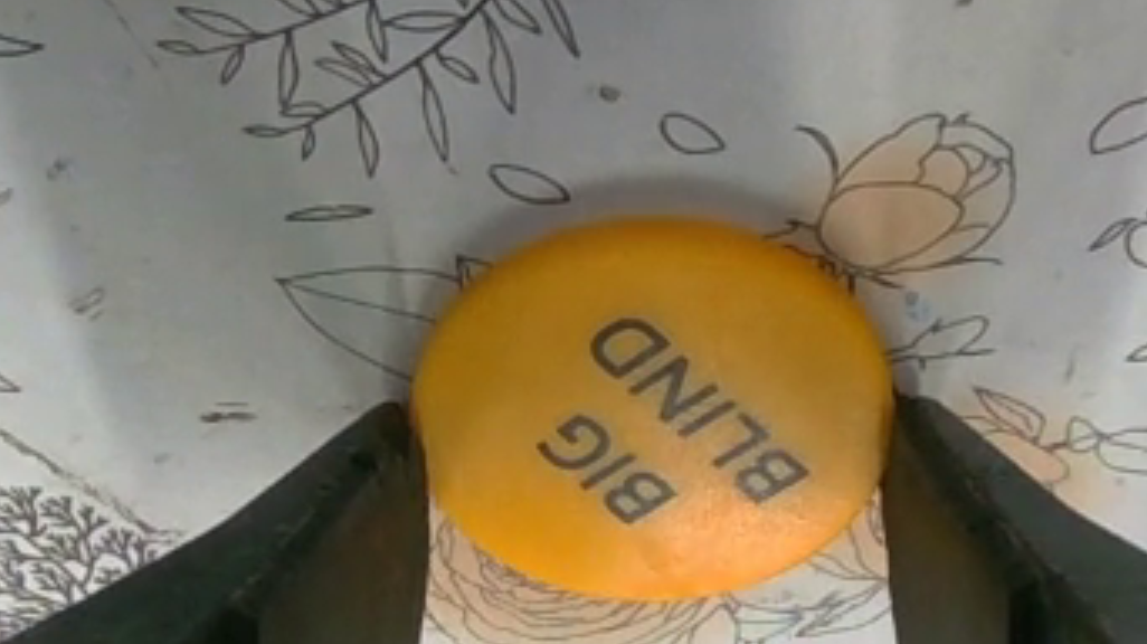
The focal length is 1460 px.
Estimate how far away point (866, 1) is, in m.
0.123
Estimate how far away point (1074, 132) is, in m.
0.131
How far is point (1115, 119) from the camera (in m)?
0.130
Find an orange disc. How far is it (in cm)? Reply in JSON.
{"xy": [655, 400], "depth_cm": 14.0}
